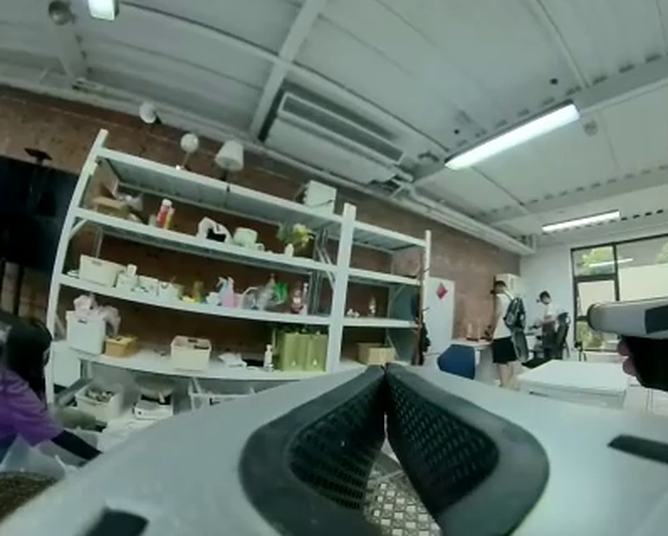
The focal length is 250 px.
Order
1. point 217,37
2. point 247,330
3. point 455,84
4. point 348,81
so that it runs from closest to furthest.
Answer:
point 217,37 < point 455,84 < point 348,81 < point 247,330

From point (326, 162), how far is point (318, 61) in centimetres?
101.8

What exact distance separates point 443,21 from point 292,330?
2.418 m

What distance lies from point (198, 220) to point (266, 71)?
140.1cm

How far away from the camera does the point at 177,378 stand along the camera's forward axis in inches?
74.55

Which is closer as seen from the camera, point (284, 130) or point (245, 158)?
point (284, 130)

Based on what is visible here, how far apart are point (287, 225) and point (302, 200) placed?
9.79 inches

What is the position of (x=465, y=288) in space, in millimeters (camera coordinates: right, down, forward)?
(2112, 362, 3769)

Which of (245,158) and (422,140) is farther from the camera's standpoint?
(245,158)

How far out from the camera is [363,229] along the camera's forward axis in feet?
7.323

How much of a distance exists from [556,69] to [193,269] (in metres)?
3.301

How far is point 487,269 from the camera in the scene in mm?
4123

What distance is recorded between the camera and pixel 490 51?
3.768 feet

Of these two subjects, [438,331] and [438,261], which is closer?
[438,331]

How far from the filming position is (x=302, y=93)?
193.3cm

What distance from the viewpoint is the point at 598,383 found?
0.804m

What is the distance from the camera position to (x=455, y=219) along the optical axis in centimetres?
337.3

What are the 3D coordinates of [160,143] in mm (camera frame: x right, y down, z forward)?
(-1671, -1106, 2047)

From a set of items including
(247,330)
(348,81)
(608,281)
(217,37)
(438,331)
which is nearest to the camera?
(217,37)

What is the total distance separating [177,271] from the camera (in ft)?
6.792

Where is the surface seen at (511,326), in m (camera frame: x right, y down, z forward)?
(2.349, 0.856, 2.913)

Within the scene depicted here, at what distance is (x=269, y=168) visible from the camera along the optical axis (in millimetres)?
2490

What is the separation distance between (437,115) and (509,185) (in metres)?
1.765
